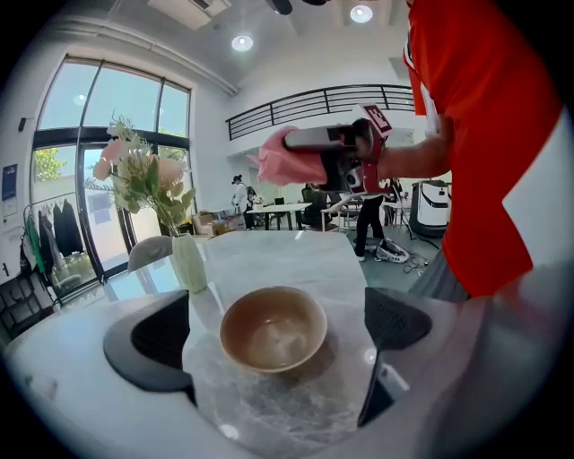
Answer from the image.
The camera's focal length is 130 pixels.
Which of the bowl at (x=273, y=327) and the surface at (x=293, y=283) is at the front, depth-wise?
bowl at (x=273, y=327)
For this image, determine the depth of the surface at (x=238, y=228). (in metres)
3.754
please estimate depth for the surface at (x=285, y=297)
(in metres)
0.191
What's the camera's distance to the surface at (x=294, y=317), in metres?
0.179
What's the straight distance from the surface at (x=285, y=297) over to the bowl at (x=273, y=327), in metres?
0.050
Identify the one closer to the camera: the surface at (x=288, y=291) or the surface at (x=317, y=239).
surface at (x=288, y=291)
How far is the surface at (x=240, y=299) from where the picture was taken, in metres?
0.180
Using depth, how far is the surface at (x=240, y=299) from the surface at (x=317, y=239), in metres?
0.427
